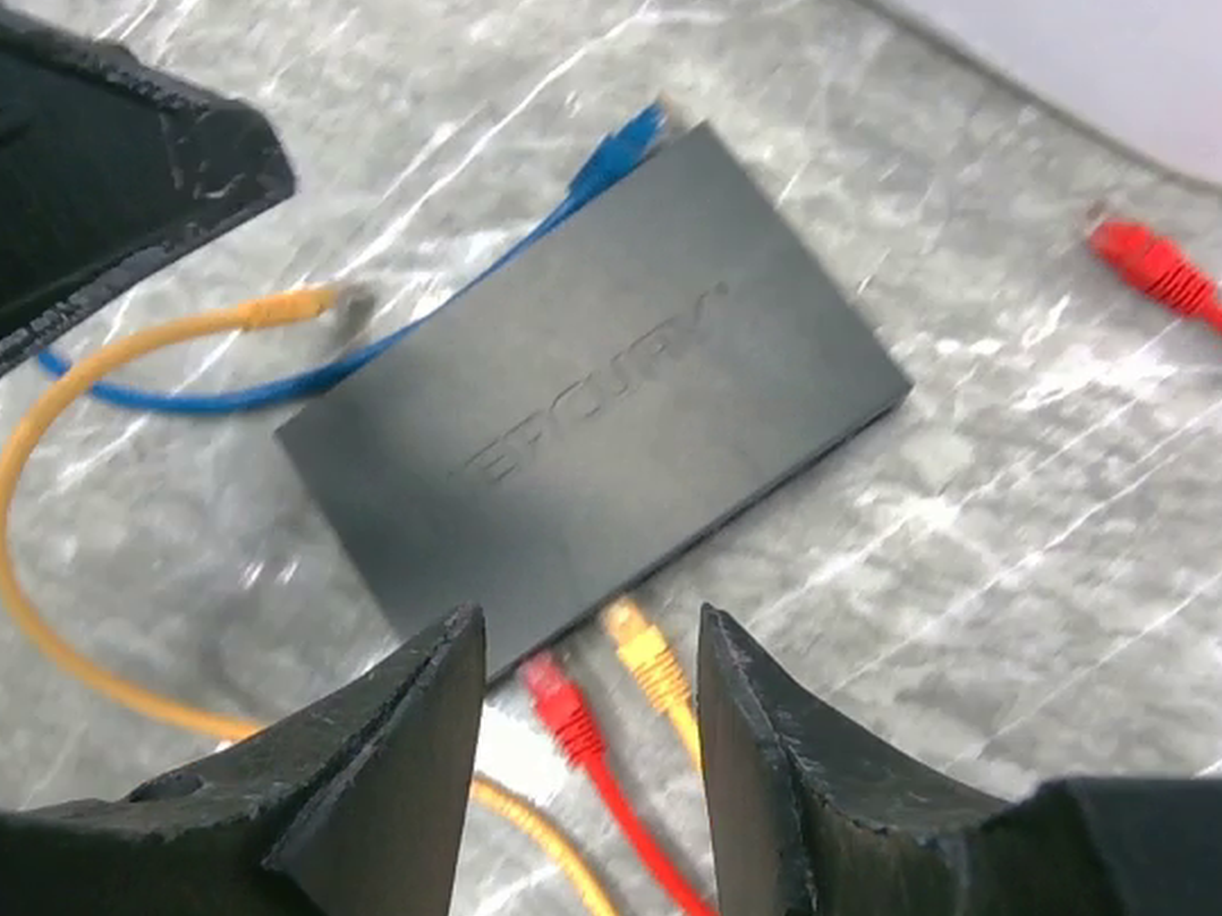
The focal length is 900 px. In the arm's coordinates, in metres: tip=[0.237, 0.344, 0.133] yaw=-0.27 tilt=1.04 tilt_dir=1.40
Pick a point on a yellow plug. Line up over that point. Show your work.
Yellow plug: pixel (642, 649)
Going straight down, the gripper lands at: (663, 644)
Gap right in the picture ≈ -0.006 m
Gap up in the picture ≈ -0.002 m
Picture right, in the arm's axes = (cos(yaw), sin(yaw)) = (cos(-0.27), sin(-0.27)) = (0.964, -0.267)
Picture up, in the arm's axes = (-sin(yaw), cos(yaw)) = (0.267, 0.964)
Move = gap right × picture right + gap up × picture up = -0.006 × (0.964, -0.267) + (-0.002) × (0.267, 0.964) = (-0.006, 0.000) m
Goal = tip + move = (0.237, 0.344) + (-0.006, 0.000) = (0.231, 0.344) m
Length of the move = √((-0.006)² + 0.000²) = 0.006 m
Lined up to begin with (within 0.02 m)? 0.006 < 0.02, so yes
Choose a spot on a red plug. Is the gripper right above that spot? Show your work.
Red plug: pixel (554, 697)
Going straight down, the gripper lands at: (663, 644)
Gap right in the picture ≈ -0.031 m
Gap up in the picture ≈ -0.015 m
Picture right, in the arm's axes = (cos(yaw), sin(yaw)) = (cos(-0.27), sin(-0.27)) = (0.964, -0.267)
Picture up, in the arm's axes = (-sin(yaw), cos(yaw)) = (0.267, 0.964)
Move = gap right × picture right + gap up × picture up = -0.031 × (0.964, -0.267) + (-0.015) × (0.267, 0.964) = (-0.034, -0.006) m
Goal = tip + move = (0.237, 0.344) + (-0.034, -0.006) = (0.203, 0.338) m
Length of the move = √((-0.034)² + (-0.006)²) = 0.035 m
Lined up (within 0.02 m)? 0.035 ≥ 0.02, so no
